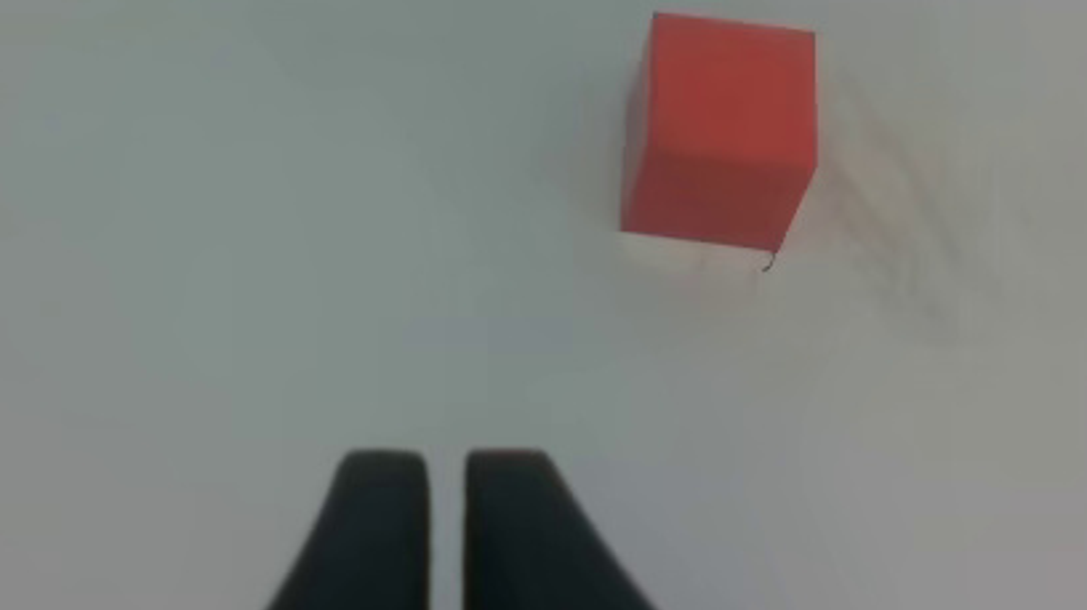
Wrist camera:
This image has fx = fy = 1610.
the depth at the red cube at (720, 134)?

36.3 centimetres

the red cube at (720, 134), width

4.3 centimetres

